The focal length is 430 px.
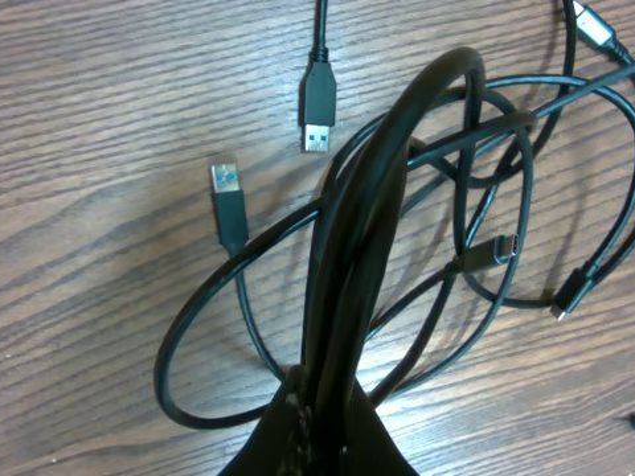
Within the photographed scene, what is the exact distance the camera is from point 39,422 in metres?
0.213

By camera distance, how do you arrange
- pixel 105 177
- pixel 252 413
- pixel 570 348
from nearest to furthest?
pixel 105 177
pixel 252 413
pixel 570 348

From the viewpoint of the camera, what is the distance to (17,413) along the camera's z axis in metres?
0.211

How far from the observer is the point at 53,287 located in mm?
205

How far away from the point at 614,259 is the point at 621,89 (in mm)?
96

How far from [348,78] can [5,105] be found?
0.154m

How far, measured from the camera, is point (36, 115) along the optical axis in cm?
19.3

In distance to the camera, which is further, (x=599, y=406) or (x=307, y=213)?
(x=599, y=406)

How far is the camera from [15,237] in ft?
0.654

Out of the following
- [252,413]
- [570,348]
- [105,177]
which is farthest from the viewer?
[570,348]

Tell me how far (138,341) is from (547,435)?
24.4 centimetres

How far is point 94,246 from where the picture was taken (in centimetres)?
20.5

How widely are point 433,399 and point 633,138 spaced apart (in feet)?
0.612

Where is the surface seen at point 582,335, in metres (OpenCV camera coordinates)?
(0.159, 0.058, 0.251)

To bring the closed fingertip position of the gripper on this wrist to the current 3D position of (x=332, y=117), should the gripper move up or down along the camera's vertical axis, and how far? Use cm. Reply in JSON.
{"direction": "up", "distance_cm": 9.2}

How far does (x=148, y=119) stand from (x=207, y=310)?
0.311 feet

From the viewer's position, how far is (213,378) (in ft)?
0.730

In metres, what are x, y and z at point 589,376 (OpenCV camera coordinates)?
(0.166, 0.084, 0.256)

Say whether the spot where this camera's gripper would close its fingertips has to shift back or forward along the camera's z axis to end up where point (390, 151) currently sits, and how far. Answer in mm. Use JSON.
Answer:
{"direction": "back", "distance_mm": 24}

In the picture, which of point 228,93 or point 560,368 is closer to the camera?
point 228,93

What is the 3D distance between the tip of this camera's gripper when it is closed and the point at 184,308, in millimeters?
134

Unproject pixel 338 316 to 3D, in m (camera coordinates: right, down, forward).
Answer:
(0.003, 0.013, 0.071)

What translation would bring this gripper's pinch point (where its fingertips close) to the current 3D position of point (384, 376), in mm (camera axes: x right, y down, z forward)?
(35, 42, 141)

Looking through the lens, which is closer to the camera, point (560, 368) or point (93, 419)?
point (93, 419)

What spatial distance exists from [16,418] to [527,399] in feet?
0.902

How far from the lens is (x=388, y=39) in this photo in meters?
0.209

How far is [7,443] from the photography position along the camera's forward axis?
213 millimetres
